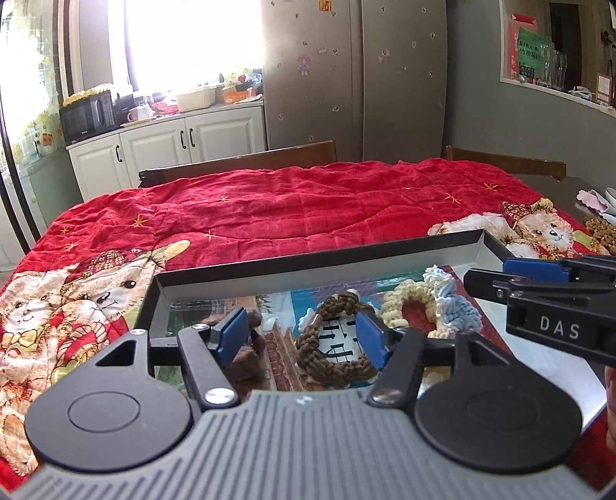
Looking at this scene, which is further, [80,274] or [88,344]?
[80,274]

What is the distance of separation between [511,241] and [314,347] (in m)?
0.295

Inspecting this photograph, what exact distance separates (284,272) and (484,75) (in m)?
1.353

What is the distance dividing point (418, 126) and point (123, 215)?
4.382ft

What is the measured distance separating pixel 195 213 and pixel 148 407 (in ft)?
1.160

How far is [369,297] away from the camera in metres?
0.229

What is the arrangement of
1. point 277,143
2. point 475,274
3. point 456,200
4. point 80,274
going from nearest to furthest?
point 475,274 → point 80,274 → point 456,200 → point 277,143

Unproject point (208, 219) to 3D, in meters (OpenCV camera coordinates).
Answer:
(-0.128, -0.033, 0.364)

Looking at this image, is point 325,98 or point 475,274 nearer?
point 475,274

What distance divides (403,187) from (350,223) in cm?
15.2

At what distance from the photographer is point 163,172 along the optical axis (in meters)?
0.576

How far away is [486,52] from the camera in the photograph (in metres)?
0.876

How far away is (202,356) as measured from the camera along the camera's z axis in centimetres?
8.0

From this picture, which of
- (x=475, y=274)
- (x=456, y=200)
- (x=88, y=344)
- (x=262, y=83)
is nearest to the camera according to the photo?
(x=475, y=274)

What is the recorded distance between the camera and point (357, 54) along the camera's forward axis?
1.050 metres

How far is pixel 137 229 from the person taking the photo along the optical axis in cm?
34.6

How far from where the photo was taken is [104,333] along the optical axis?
0.203 meters

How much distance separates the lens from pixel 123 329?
0.690 ft

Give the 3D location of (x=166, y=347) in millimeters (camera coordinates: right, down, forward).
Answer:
(-49, 36, 88)

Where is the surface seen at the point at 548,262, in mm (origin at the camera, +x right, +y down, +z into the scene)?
(168, 13, 145)

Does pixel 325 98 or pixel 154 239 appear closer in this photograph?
pixel 154 239

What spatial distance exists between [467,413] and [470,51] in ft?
5.050

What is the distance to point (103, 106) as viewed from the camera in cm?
125.9
